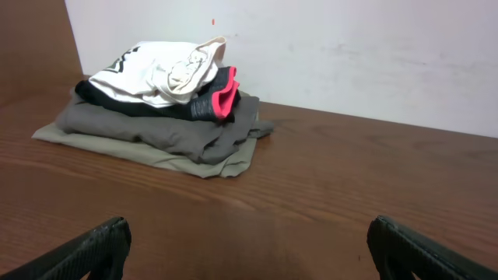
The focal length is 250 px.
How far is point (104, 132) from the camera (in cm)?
37.3
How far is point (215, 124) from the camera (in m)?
0.388
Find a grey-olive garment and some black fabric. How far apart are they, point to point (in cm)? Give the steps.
Grey-olive garment: pixel (206, 141), depth ~ 34.6 cm
Black fabric: pixel (194, 111), depth ~ 37.3 cm
Difference in the image plane ~ 4.9 cm
Depth difference = 37.3 - 34.6 = 2.7 cm
Distance = sqrt(difference in the image plane**2 + depth difference**2) = sqrt(4.9**2 + 2.7**2) = 5.6 cm
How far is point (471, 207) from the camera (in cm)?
36.7
